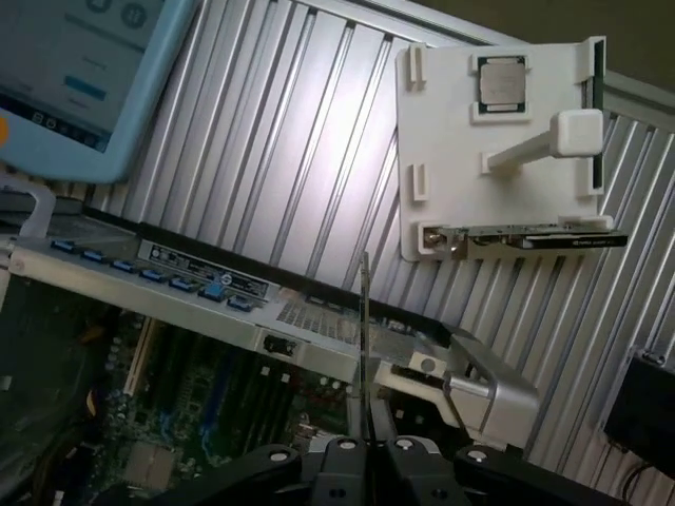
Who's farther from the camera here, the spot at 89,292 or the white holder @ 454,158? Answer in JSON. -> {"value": "white holder @ 454,158"}
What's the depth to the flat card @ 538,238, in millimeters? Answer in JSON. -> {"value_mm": 343}
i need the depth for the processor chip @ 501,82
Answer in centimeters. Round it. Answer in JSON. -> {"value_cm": 39}
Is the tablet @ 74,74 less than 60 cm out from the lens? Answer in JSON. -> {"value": true}
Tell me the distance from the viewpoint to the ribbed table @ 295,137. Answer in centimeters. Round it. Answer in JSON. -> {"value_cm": 42}
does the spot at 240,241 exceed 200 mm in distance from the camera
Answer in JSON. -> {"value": true}
